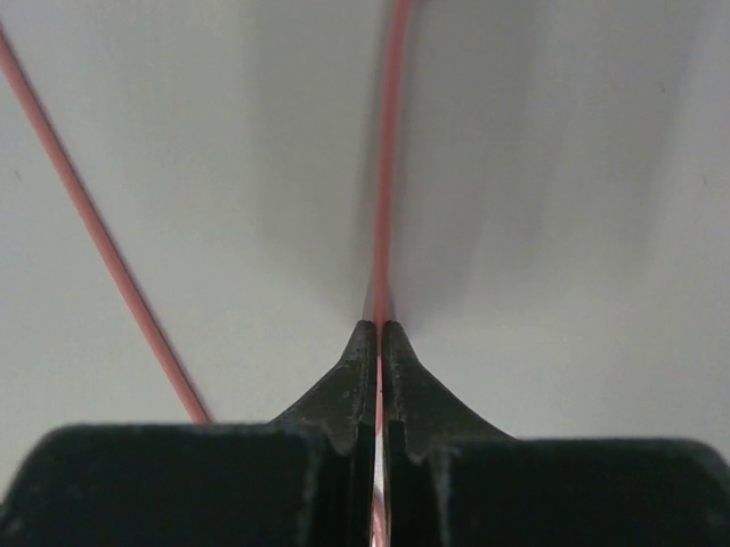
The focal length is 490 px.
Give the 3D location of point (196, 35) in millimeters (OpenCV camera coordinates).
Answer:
(-46, -66, 137)

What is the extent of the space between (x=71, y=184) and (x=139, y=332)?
0.170ft

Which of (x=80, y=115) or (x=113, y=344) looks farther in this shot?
(x=113, y=344)

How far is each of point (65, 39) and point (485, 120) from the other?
122 millimetres

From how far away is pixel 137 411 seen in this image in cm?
17.8

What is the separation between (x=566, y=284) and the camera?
13.8 centimetres

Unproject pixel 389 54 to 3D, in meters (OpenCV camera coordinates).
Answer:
(0.007, -0.058, 0.129)

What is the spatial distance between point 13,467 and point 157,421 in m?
0.07

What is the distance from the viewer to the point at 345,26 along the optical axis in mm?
130

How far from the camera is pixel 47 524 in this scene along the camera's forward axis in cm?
3.0

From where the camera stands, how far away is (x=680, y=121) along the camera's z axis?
12.1 cm

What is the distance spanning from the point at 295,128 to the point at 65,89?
71mm

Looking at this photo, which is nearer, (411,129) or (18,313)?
(411,129)

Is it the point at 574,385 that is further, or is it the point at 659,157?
the point at 574,385

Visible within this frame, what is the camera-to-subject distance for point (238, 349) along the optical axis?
16.3 centimetres

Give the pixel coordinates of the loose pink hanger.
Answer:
(387, 171)

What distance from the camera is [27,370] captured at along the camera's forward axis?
7.13 inches

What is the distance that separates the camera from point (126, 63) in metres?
0.14
